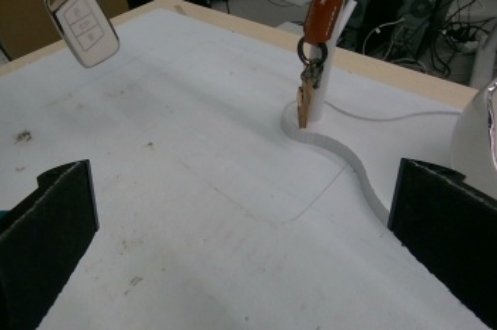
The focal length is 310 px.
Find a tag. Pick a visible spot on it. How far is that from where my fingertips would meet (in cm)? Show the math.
Where the fingertips would meet: pixel (233, 176), depth: about 11.2 cm
Tag: pixel (323, 12), depth: about 21.8 cm
Forward = object depth - fingertip depth = 21.8 - 11.2 = 10.6 cm
Right of the fingertips: about 7.2 cm
Down from the fingertips: about -11.0 cm
Total distance = sqrt(forward^2 + right^2 + down^2) = sqrt(10.6^2 + 7.2^2 + (-11.0)^2) = 16.9 cm
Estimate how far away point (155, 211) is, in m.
0.268
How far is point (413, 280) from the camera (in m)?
0.208
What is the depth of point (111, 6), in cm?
181.5
